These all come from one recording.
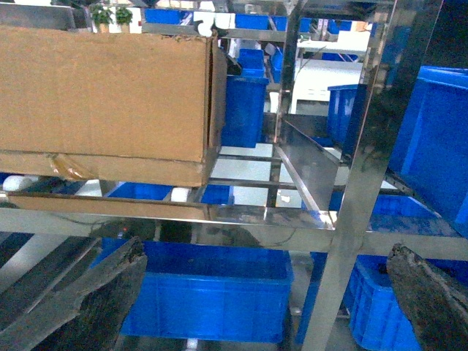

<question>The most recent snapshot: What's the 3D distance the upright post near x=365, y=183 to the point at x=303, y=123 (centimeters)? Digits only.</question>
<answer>73.8</answer>
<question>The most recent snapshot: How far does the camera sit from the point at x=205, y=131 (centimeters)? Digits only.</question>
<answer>39.4</answer>
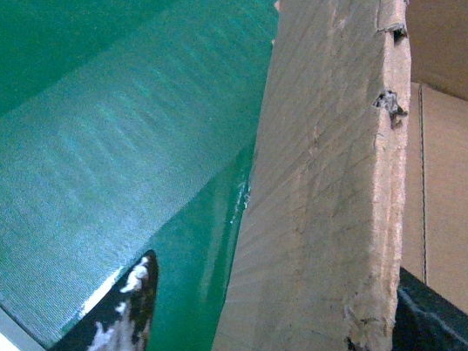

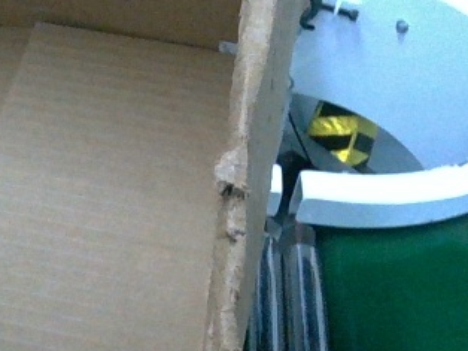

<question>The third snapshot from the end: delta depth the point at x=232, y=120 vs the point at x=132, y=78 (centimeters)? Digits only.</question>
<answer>38.7</answer>
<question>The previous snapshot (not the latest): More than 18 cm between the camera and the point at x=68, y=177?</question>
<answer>Yes.</answer>
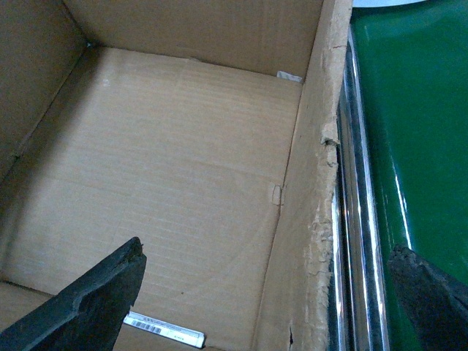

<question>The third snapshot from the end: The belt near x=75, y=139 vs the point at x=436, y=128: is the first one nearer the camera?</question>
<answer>Yes.</answer>
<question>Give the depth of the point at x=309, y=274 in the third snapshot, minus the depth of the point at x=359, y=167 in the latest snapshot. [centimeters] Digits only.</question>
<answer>22.5</answer>
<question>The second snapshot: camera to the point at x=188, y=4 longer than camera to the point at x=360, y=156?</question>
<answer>Yes.</answer>
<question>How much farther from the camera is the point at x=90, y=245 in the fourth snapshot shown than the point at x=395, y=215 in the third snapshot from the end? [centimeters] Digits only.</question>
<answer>21.2</answer>
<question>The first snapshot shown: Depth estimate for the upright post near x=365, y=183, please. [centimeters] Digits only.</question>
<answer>31.5</answer>
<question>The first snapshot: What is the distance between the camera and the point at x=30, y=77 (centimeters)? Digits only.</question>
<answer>35.6</answer>
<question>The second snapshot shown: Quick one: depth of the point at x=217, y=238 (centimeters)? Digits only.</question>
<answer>27.0</answer>
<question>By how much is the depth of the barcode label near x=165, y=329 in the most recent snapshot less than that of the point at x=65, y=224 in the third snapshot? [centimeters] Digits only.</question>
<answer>5.4</answer>
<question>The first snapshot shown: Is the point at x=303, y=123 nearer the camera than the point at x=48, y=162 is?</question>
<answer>No.</answer>
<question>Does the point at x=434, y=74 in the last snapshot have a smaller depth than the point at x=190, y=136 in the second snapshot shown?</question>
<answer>No.</answer>
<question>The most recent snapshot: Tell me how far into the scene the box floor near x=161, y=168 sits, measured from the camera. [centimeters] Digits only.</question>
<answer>31.4</answer>
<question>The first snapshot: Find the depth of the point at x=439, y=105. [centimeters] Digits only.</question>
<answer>39.2</answer>
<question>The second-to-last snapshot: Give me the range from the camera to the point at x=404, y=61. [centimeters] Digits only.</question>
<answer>97.3</answer>
